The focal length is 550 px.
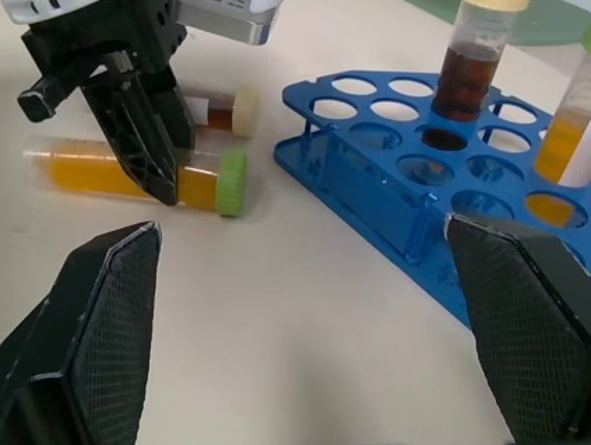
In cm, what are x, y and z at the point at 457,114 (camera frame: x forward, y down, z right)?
(31.0, -5.9, 8.9)

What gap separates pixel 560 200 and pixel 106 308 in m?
0.25

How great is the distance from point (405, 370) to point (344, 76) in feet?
0.63

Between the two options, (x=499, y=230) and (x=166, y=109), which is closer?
(x=499, y=230)

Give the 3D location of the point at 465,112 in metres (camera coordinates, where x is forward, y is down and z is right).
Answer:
(0.309, -0.060, 0.093)

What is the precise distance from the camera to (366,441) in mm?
197

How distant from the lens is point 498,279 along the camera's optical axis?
8.5cm

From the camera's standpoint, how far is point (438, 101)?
12.31 inches

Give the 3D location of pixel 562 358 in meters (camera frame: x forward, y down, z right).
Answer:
(0.069, 0.017, 0.033)

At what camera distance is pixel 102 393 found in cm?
6.8

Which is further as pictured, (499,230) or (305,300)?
(305,300)

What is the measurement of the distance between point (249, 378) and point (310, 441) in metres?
0.03

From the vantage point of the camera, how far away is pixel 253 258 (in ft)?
0.87

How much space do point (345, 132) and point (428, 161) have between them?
4.4 cm

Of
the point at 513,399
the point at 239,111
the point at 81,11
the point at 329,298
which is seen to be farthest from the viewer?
the point at 239,111

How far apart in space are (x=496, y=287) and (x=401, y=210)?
182 mm

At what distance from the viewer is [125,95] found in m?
0.24

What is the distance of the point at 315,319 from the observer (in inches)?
9.48

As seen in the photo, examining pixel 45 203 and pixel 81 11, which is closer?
pixel 81 11

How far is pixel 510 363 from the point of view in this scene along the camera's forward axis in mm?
82

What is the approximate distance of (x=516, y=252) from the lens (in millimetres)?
80

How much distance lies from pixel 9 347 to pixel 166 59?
7.48 inches

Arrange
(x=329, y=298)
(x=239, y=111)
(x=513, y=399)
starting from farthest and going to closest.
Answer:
(x=239, y=111)
(x=329, y=298)
(x=513, y=399)
